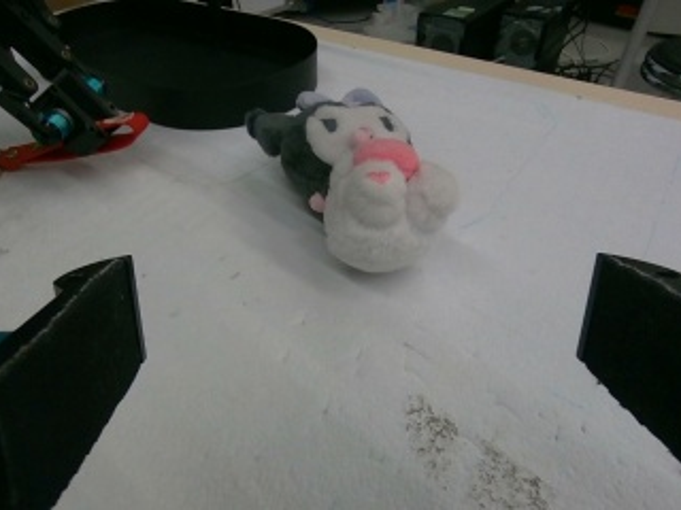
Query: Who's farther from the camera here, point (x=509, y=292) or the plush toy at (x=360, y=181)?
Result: Point (x=509, y=292), I'd say.
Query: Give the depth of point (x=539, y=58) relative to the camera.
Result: It's about 148.2 cm away.
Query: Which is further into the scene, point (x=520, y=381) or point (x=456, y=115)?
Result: My answer is point (x=456, y=115).
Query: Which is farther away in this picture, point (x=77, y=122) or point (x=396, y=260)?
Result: Point (x=77, y=122), it's more distant.
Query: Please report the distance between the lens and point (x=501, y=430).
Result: Depth: 15.7 cm.
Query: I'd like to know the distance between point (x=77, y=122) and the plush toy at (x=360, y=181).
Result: roughly 17.8 cm
